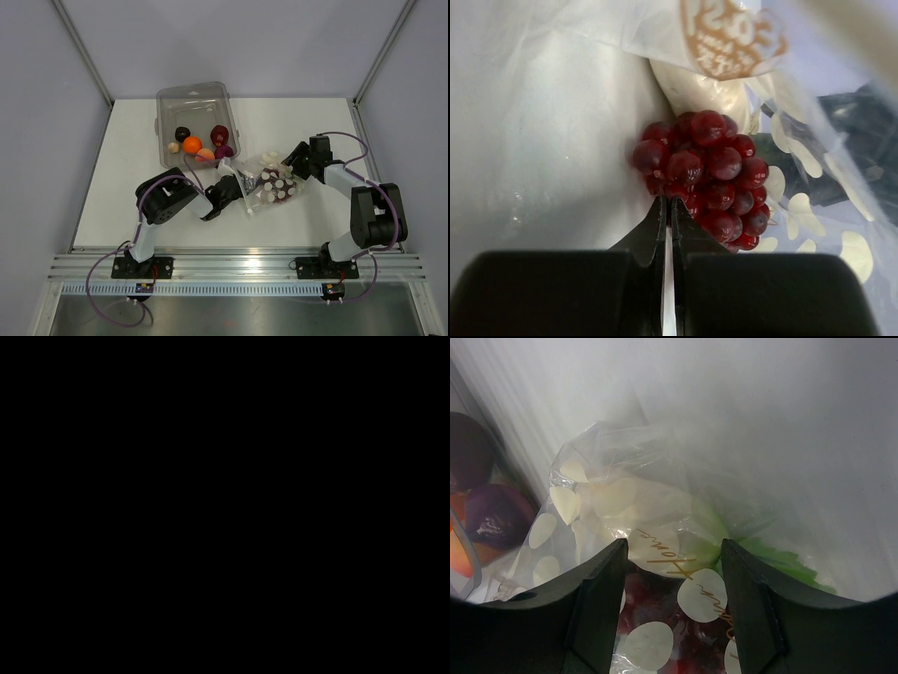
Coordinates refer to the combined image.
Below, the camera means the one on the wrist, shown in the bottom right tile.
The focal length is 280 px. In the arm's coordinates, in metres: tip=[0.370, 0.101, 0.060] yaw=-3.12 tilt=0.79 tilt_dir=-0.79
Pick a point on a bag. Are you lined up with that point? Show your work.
Bag: pixel (649, 646)
Spot straight below the gripper: (673, 544)
Gap right in the picture ≈ 0.005 m (measured parallel to the ground, though from here the point appears left of the landing spot)
Gap up in the picture ≈ -0.043 m
Picture right, in the arm's axes = (cos(yaw), sin(yaw)) = (cos(-3.12), sin(-3.12)) = (-1.000, -0.022)
Picture up, in the arm's axes = (-sin(yaw), cos(yaw)) = (0.022, -1.000)
Move = gap right × picture right + gap up × picture up = 0.005 × (-1.000, -0.022) + (-0.043) × (0.022, -1.000) = (-0.006, 0.043) m
Target = tip + move = (0.370, 0.101) + (-0.006, 0.043) = (0.364, 0.144) m
Length of the move = √((-0.006)² + 0.043²) = 0.043 m
Lined up (within 0.02 m)? 0.043 ≥ 0.02, so no
